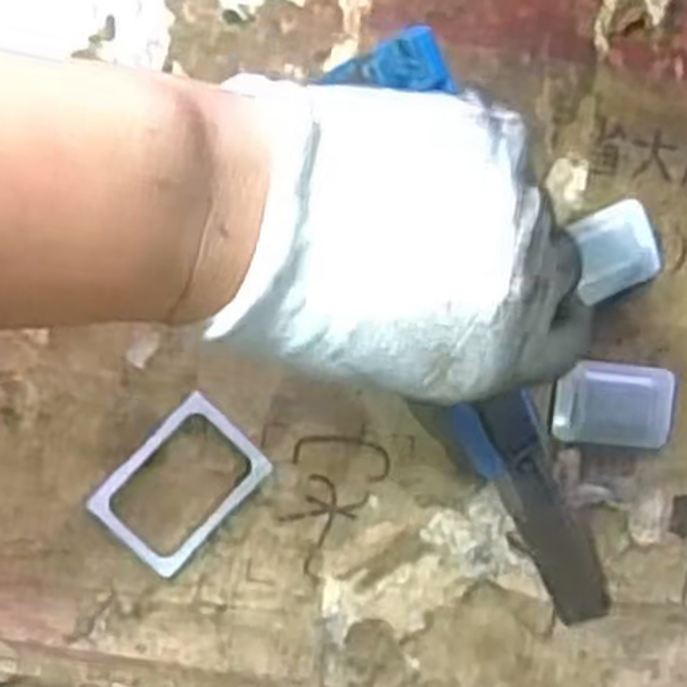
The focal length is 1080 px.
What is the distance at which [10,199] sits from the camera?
200mm

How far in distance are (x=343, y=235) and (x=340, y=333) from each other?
0.024 meters

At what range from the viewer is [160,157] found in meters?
0.217

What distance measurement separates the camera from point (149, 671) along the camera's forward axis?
0.290 m

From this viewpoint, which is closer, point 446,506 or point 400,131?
point 400,131

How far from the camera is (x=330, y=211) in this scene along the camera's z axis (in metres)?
0.238

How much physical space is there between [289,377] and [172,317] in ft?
0.306

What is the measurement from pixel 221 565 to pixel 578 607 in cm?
11.6

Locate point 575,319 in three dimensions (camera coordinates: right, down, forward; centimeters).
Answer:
(6.2, -0.7, 29.5)

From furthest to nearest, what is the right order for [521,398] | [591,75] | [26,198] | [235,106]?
[591,75] → [521,398] → [235,106] → [26,198]

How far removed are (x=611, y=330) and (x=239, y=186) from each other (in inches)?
6.66

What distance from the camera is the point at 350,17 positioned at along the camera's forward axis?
32.9 centimetres

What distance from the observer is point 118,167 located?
21.1 centimetres

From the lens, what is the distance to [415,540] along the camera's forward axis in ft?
1.124

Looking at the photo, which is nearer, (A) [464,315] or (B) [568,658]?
(A) [464,315]

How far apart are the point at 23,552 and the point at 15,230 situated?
5.71 inches

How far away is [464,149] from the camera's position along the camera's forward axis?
0.252m

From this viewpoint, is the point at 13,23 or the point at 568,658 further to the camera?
the point at 568,658

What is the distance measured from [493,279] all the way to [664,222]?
0.126m

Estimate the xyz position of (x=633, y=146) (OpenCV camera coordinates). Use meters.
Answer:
(0.091, -0.062, 0.348)

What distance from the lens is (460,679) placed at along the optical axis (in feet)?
1.146

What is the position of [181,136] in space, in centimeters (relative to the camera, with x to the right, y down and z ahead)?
(-3.3, -4.2, 22.0)

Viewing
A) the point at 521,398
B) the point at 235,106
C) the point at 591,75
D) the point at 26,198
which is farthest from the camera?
the point at 591,75
